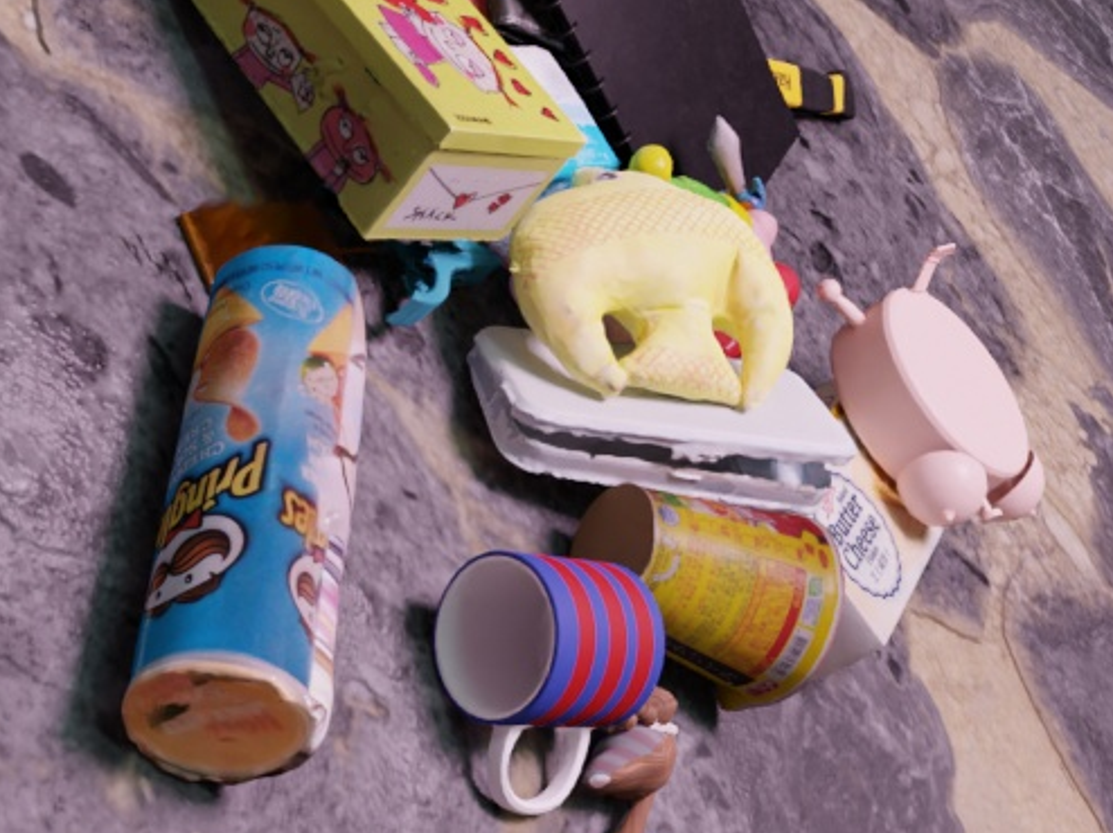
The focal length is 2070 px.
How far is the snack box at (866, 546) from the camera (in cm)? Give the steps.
Edge pixels: (900, 502), (810, 675)
Physical size ≈ 11.5 cm
Size in pixels = √((900 − 810)² + (675 − 502)²) = 195 px
Distance from the camera = focal length × physical size / size in pixels = 2070 × 11.5 / 195 = 122.1 cm
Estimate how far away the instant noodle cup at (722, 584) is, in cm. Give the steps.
Edge pixels: (605, 490), (795, 690)
Physical size ≈ 13.9 cm
Size in pixels = √((795 − 605)² + (690 − 490)²) = 276 px
Distance from the camera = focal length × physical size / size in pixels = 2070 × 13.9 / 276 = 104.2 cm
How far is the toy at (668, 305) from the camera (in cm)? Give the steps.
Edge pixels: (511, 289), (786, 291)
Physical size ≈ 14.5 cm
Size in pixels = √((786 − 511)² + (291 − 289)²) = 275 px
Distance from the camera = focal length × physical size / size in pixels = 2070 × 14.5 / 275 = 109.1 cm
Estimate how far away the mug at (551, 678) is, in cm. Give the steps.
Edge pixels: (535, 552), (535, 815)
Physical size ≈ 11.8 cm
Size in pixels = 815 − 552 = 263 px
Distance from the camera = focal length × physical size / size in pixels = 2070 × 11.8 / 263 = 92.9 cm
